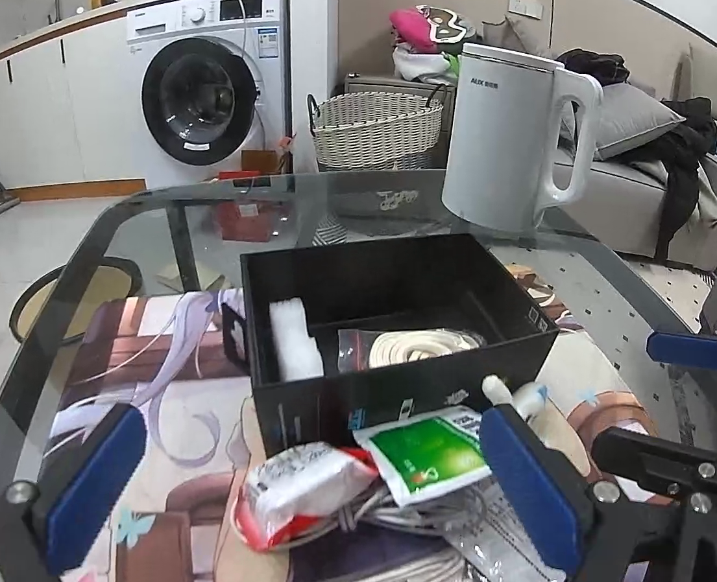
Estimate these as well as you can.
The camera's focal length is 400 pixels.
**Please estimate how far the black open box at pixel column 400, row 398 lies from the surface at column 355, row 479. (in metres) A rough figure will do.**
Roughly 0.06m

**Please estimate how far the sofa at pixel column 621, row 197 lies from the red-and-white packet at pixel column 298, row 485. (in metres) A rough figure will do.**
Roughly 1.50m

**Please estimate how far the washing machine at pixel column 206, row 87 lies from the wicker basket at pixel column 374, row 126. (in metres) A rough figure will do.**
Roughly 0.73m

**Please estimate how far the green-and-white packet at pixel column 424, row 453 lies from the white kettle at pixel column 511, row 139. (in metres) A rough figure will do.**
Roughly 0.39m

